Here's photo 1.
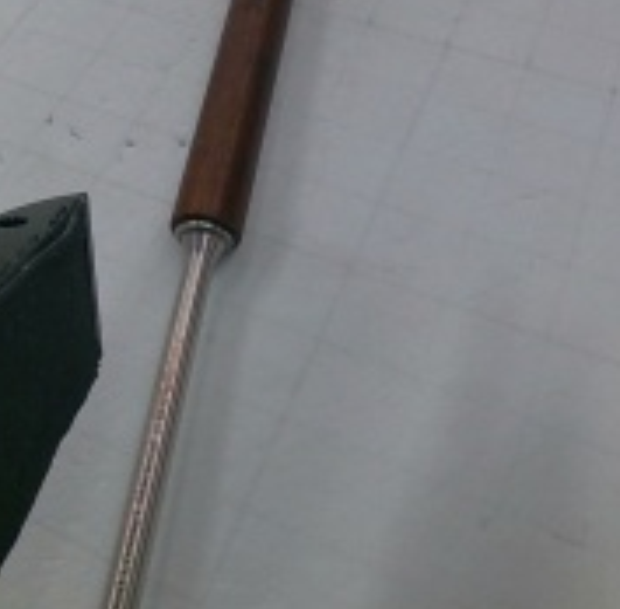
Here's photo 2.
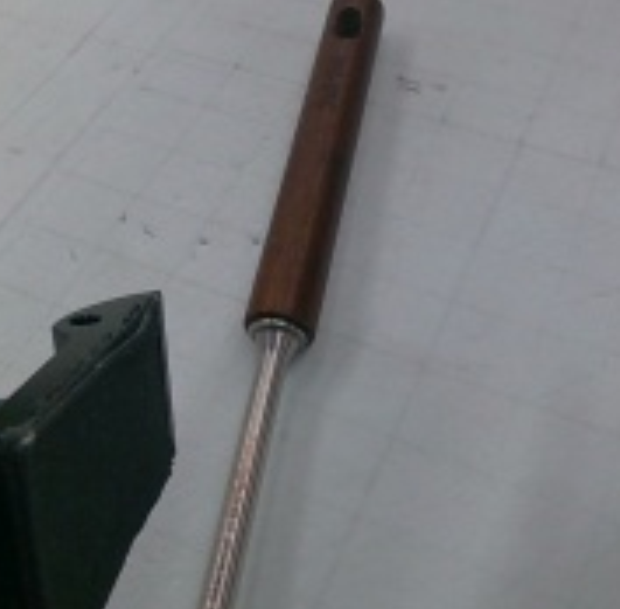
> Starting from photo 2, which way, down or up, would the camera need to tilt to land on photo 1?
down
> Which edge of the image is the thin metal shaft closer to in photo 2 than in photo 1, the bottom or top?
bottom
